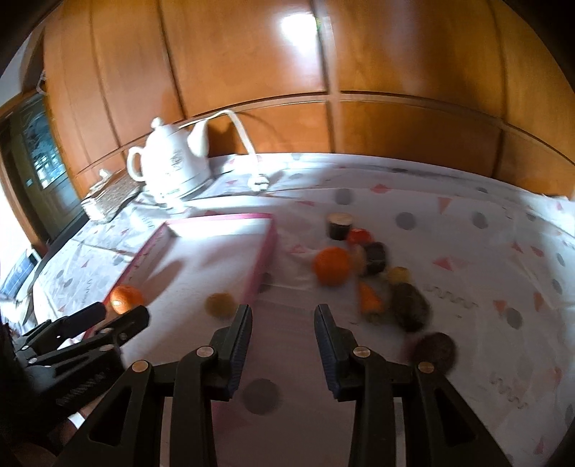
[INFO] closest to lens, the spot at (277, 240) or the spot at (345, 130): The spot at (277, 240).
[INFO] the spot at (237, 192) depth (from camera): 415 mm.
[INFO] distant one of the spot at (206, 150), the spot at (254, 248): The spot at (206, 150).
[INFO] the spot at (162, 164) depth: 379 mm.
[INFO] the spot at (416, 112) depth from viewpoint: 311 mm.
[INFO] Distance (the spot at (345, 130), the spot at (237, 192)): 258 mm.
